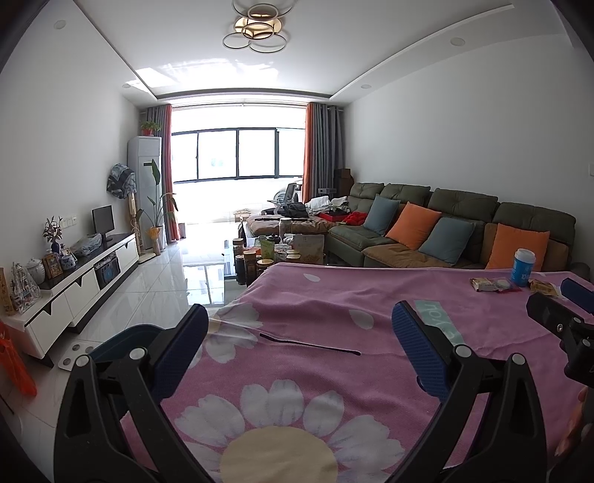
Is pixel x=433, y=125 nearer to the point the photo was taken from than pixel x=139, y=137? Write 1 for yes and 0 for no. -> 1
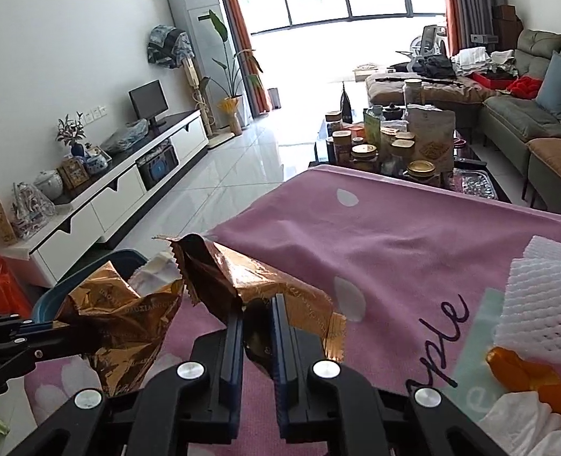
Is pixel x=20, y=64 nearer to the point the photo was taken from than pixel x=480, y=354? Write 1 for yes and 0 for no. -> 0
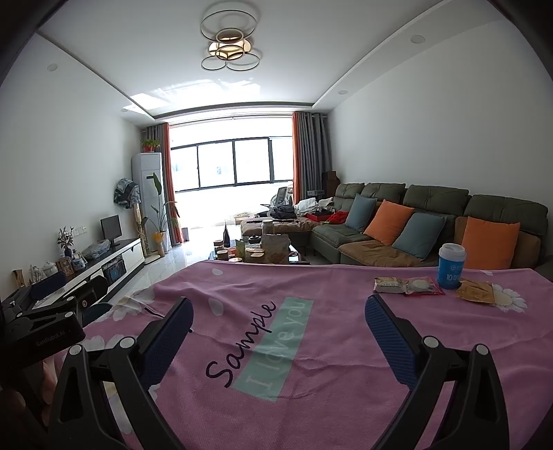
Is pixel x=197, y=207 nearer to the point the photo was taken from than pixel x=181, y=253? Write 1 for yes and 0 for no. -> 0
